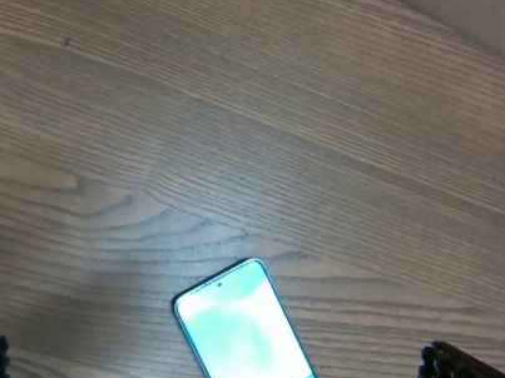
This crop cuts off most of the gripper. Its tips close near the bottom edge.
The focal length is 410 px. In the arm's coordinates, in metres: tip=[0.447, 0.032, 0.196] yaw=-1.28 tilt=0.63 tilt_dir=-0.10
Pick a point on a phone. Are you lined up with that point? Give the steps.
Phone: pixel (229, 309)
Going straight down, the gripper lands at: (123, 300)
Error right in the image ≈ 0.076 m
Error up in the image ≈ -0.007 m
Image right, in the arm's axes = (cos(yaw), sin(yaw)) = (cos(-1.28), sin(-1.28)) = (0.287, -0.958)
Image up, in the arm's axes = (-sin(yaw), cos(yaw)) = (0.958, 0.287)
Move = error right × image right + error up × image up = 0.076 × (0.287, -0.958) + (-0.007) × (0.958, 0.287) = (0.015, -0.075) m
Goal = tip + move = (0.447, 0.032) + (0.015, -0.075) = (0.462, -0.043) m
Distance to move = √(0.015² + (-0.075)²) = 0.076 m
Lined up (within 0.02 m)? 0.076 ≥ 0.02, so no
